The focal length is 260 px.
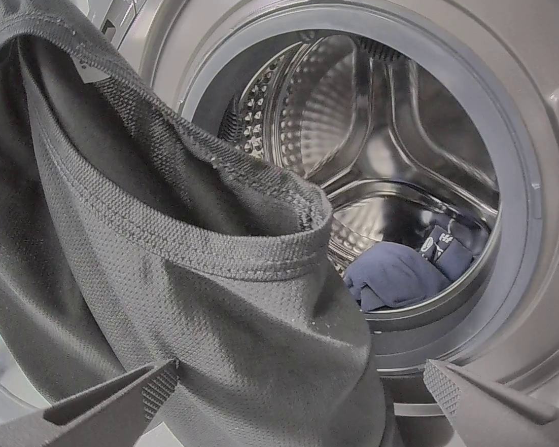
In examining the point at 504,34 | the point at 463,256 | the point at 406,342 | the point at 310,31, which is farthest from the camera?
the point at 463,256

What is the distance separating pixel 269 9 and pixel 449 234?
42.5 cm

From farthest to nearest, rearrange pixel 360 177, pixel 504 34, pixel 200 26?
pixel 360 177 → pixel 200 26 → pixel 504 34

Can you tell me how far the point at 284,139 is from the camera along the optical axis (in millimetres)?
540

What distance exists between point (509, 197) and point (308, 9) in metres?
0.156

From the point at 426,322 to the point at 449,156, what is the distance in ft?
0.874

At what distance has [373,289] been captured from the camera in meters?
0.283

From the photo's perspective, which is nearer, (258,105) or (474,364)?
(474,364)

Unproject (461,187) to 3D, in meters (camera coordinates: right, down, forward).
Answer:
(0.289, -0.059, 0.362)

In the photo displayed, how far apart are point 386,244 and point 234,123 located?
0.264 metres

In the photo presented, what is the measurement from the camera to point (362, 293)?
295 millimetres

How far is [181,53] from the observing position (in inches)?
8.16

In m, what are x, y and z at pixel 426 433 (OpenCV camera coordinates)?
(0.156, 0.227, 0.210)

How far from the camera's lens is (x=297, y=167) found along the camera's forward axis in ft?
1.782

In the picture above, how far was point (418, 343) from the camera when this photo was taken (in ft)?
0.630

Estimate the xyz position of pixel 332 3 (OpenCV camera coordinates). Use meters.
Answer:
(0.028, -0.126, 0.121)

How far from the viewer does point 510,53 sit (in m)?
0.086

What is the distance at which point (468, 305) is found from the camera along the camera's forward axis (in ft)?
0.584

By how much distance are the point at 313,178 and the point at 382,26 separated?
41.3 centimetres

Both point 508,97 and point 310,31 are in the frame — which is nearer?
point 508,97

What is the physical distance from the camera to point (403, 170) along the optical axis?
0.403 m

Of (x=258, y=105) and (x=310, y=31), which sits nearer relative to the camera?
(x=310, y=31)
